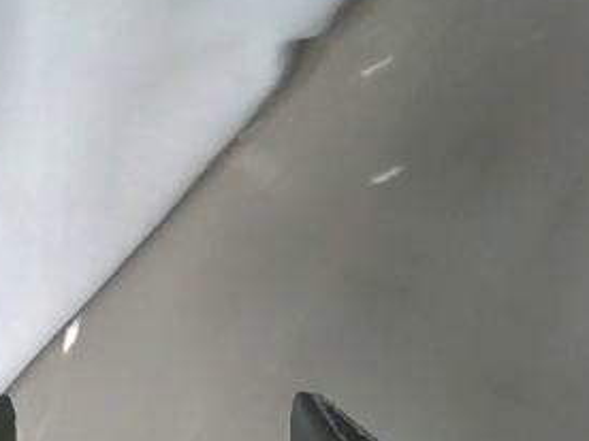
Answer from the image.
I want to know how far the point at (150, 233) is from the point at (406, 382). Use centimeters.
6.6 centimeters
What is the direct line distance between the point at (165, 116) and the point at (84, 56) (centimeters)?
2.4 centimeters
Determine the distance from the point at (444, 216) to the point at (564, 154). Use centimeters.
2.4 centimeters
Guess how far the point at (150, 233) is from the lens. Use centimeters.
19.3 centimeters
